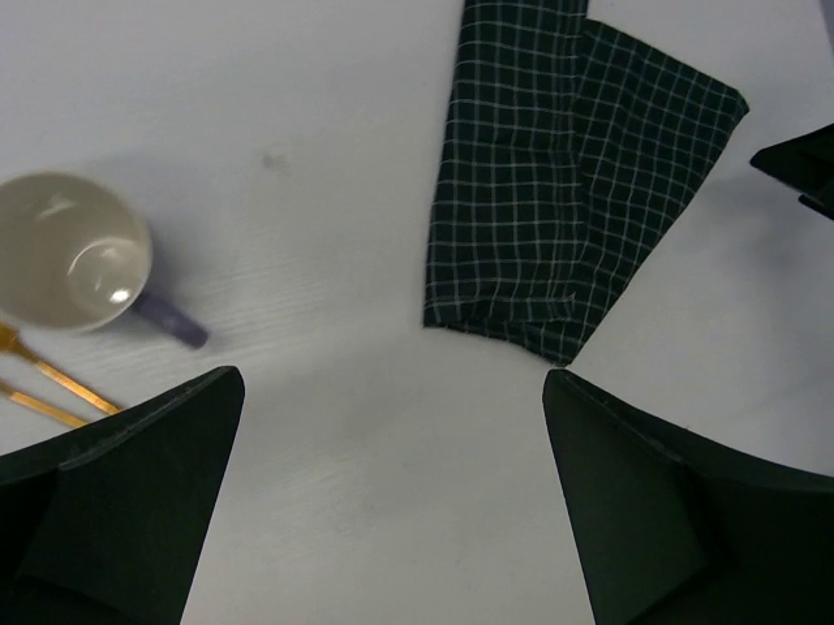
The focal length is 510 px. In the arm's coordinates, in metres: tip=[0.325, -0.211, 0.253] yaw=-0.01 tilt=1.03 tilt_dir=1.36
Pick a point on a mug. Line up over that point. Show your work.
Mug: pixel (76, 250)
Where the gripper would land: (302, 379)
Error right in the picture ≈ -0.148 m
Error up in the picture ≈ 0.083 m
Picture right, in the arm's axes = (cos(yaw), sin(yaw)) = (cos(-0.01), sin(-0.01)) = (1.000, -0.010)
Picture up, in the arm's axes = (-sin(yaw), cos(yaw)) = (0.010, 1.000)
Move = error right × picture right + error up × picture up = -0.148 × (1.000, -0.010) + 0.083 × (0.010, 1.000) = (-0.147, 0.084) m
New position = tip + move = (0.325, -0.211) + (-0.147, 0.084) = (0.178, -0.127) m
Length of the move = √((-0.147)² + 0.084²) = 0.169 m
Lined up already (within 0.02 m)? 0.169 ≥ 0.02, so no
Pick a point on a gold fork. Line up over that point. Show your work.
Gold fork: pixel (85, 396)
Where the gripper would land: (302, 379)
Error right in the picture ≈ -0.139 m
Error up in the picture ≈ -0.011 m
Picture right, in the arm's axes = (cos(yaw), sin(yaw)) = (cos(-0.01), sin(-0.01)) = (1.000, -0.010)
Picture up, in the arm's axes = (-sin(yaw), cos(yaw)) = (0.010, 1.000)
Move = error right × picture right + error up × picture up = -0.139 × (1.000, -0.010) + (-0.011) × (0.010, 1.000) = (-0.139, -0.010) m
New position = tip + move = (0.325, -0.211) + (-0.139, -0.010) = (0.186, -0.221) m
Length of the move = √((-0.139)² + (-0.010)²) = 0.139 m
Lined up already (within 0.02 m)? 0.139 ≥ 0.02, so no
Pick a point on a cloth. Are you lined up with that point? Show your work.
Cloth: pixel (587, 136)
Where the gripper would land: (302, 379)
Error right in the picture ≈ 0.238 m
Error up in the picture ≈ 0.214 m
Picture right, in the arm's axes = (cos(yaw), sin(yaw)) = (cos(-0.01), sin(-0.01)) = (1.000, -0.010)
Picture up, in the arm's axes = (-sin(yaw), cos(yaw)) = (0.010, 1.000)
Move = error right × picture right + error up × picture up = 0.238 × (1.000, -0.010) + 0.214 × (0.010, 1.000) = (0.240, 0.212) m
New position = tip + move = (0.325, -0.211) + (0.240, 0.212) = (0.565, 0.001) m
Length of the move = √(0.240² + 0.212²) = 0.320 m
Lined up (within 0.02 m)? 0.320 ≥ 0.02, so no
